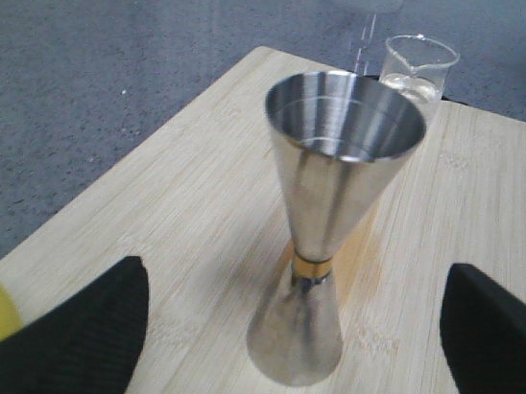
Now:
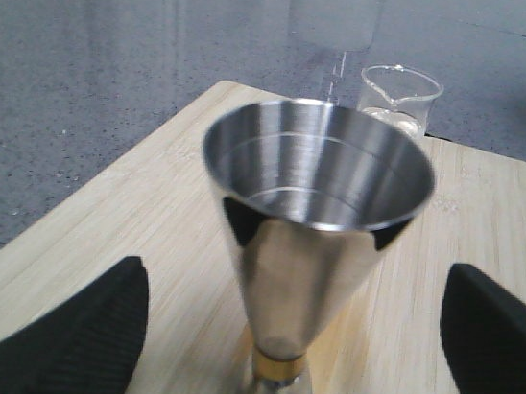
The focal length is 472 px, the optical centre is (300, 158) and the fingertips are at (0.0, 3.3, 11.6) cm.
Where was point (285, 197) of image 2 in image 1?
[319, 145]
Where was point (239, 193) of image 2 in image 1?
[287, 136]
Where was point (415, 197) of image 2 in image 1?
[410, 141]
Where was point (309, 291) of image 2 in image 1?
[336, 206]
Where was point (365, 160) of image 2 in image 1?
[377, 117]
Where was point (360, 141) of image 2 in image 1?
[374, 103]
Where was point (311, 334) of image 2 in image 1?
[336, 241]
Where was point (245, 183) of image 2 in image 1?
[292, 131]
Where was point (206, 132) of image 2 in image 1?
[267, 94]
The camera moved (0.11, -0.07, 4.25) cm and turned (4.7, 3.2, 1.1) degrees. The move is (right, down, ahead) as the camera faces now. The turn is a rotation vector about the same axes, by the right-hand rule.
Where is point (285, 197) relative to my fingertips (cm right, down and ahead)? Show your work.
Same point in image 1: (319, 145)
Lens distortion: small, but the point shifts too little to triangulate reliably
Depth by eye ≈ 12.5 cm
Right of the camera = (x - centre x) * depth / focal length = (285 - 300) * 12.5 / 472 = -0.4 cm
Down from the camera = (y - centre y) * depth / focal length = (197 - 158) * 12.5 / 472 = 1.0 cm
From the fingertips = (right, down, depth) - fingertips = (-0.4, 1.0, 12.5) - (0.0, 3.3, 11.6) = (-0.4, -2.3, 0.9) cm
If I closed now, would that point be between the fingertips? no
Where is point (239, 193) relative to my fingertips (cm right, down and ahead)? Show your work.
Same point in image 1: (287, 136)
Lens distortion: small
Without the rotation = (287, 136) rotated by (-4.7, -3.2, -1.1) degrees = (260, 175)
Parallax in x = 260 - 239 = 21 px
Pixels from centre = 260 - 300 = -40 px
Depth = (focal length * move right - pixels from centre * move ahead) / parallax = (472 * 0.11 - (-40) * 4.25) / 21 = (51.92 - (-170)) / 21 = 221.92 / 21 = 10.6 cm
Right of the camera = (x - centre x) * depth / focal length = (239 - 300) * 10.6 / 472 = -1.4 cm
Down from the camera = (y - centre y) * depth / focal length = (193 - 158) * 10.6 / 472 = 0.8 cm
From the fingertips = (right, down, depth) - fingertips = (-1.4, 0.8, 10.6) - (0.0, 3.3, 11.6) = (-1.4, -2.5, -1.0) cm
If I closed now, would that point be between the fingertips? no
